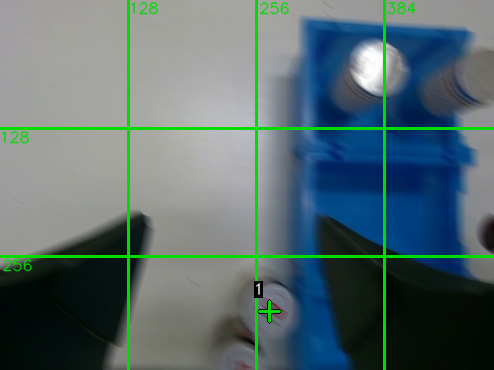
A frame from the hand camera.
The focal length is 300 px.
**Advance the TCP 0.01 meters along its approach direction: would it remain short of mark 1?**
yes

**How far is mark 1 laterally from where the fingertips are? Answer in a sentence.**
Seen from the wrist camera, mark 1 is offset from the fingertips by 0.037 meters to the right.

